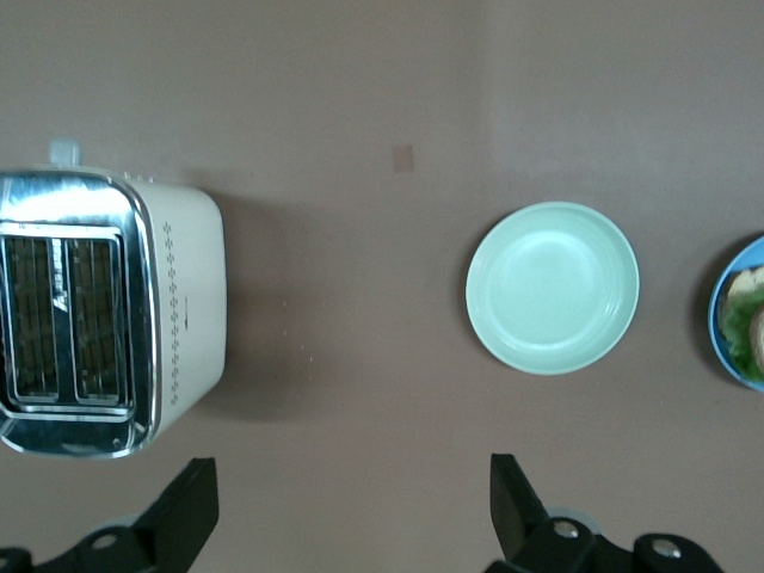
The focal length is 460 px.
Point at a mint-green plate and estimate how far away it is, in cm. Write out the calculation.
Position in the image: (553, 277)
Endpoints: (552, 202), (552, 374)
Size in the image = 374 - 202 = 172 px
Real size ≈ 20.1 cm
Depth = focal length · real size / size in the image = 460 · 20.1 / 172 = 53.8 cm
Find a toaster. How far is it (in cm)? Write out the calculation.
Position in the image: (112, 257)
Endpoints: (113, 173), (113, 456)
Size in the image = 456 - 173 = 283 px
Real size ≈ 24.1 cm
Depth = focal length · real size / size in the image = 460 · 24.1 / 283 = 39.2 cm
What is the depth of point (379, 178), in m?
0.54
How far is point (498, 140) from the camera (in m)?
0.53
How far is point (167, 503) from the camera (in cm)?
12.0
